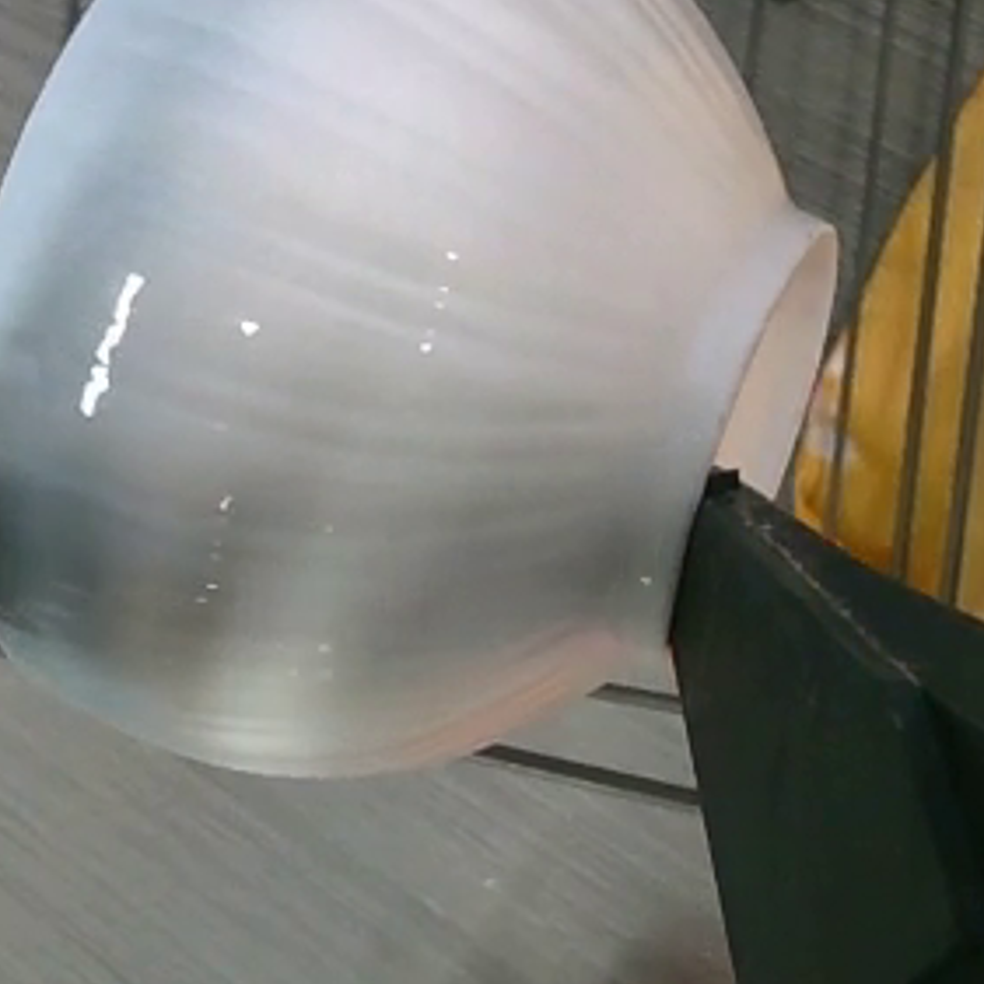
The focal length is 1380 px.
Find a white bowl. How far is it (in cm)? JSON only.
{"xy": [348, 355], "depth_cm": 12.0}
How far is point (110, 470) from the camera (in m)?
0.122
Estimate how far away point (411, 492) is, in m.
0.122
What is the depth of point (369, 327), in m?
0.120
